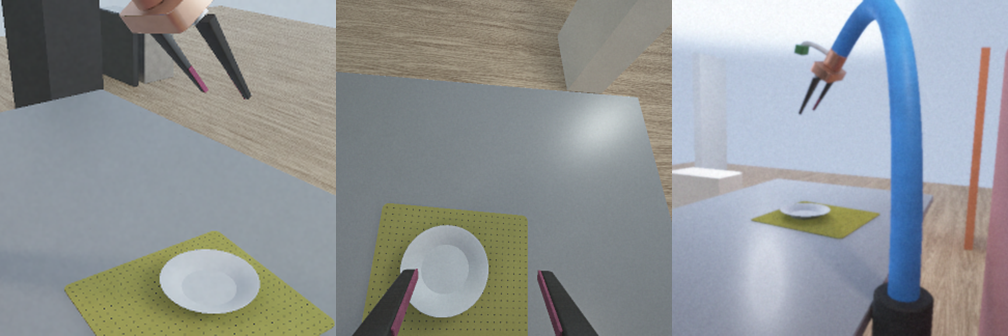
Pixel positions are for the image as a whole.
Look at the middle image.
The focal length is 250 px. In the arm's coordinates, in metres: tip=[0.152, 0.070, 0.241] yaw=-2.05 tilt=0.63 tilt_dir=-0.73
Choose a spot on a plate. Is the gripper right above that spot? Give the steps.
Plate: pixel (446, 271)
Where the gripper would land, going straight down: (448, 266)
Error right in the image ≈ -0.003 m
Error up in the image ≈ -0.008 m
Image right, in the arm's axes = (cos(yaw), sin(yaw)) = (cos(-2.05), sin(-2.05)) = (-0.461, -0.887)
Image up, in the arm's axes = (-sin(yaw), cos(yaw)) = (0.887, -0.461)
Move = error right * image right + error up * image up = -0.003 * (-0.461, -0.887) + (-0.008) * (0.887, -0.461) = (-0.006, 0.006) m
Target = tip + move = (0.152, 0.070) + (-0.006, 0.006) = (0.146, 0.076) m
Length of the move = sqrt((-0.006)^2 + 0.006^2) = 0.008 m
Lined up (within 0.02 m)? 0.008 < 0.02, so yes
